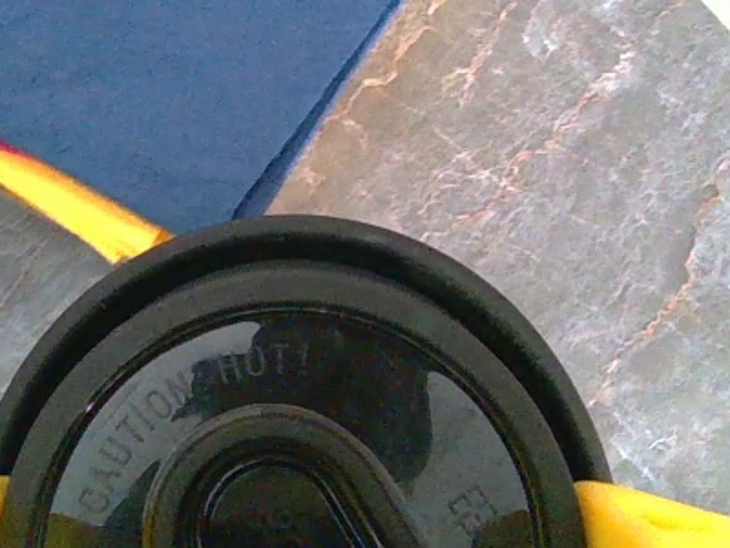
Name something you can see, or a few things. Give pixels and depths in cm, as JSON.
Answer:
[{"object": "takeout coffee", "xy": [289, 495], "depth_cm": 8.4}]

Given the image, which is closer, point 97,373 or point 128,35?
point 97,373

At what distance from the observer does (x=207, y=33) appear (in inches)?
6.15

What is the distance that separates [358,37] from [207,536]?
4.65 inches

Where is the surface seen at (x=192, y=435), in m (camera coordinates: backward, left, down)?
(-0.083, 0.020, 0.019)

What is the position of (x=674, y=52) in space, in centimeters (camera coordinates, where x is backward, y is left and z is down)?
(-24.7, -10.3, -7.5)

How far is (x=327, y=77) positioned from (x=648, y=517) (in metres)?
0.109

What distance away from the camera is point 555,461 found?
0.088m

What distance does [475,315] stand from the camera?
0.327 feet

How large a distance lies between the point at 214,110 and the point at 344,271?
0.077m

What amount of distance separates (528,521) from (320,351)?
0.104ft

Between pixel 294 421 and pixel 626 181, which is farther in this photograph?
pixel 626 181

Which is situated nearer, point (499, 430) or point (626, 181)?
point (499, 430)

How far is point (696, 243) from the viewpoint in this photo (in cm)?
23.4

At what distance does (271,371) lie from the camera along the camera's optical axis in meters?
0.087

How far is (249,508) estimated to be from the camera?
8.3 cm

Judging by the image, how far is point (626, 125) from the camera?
240 mm

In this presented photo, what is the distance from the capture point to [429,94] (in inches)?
9.27
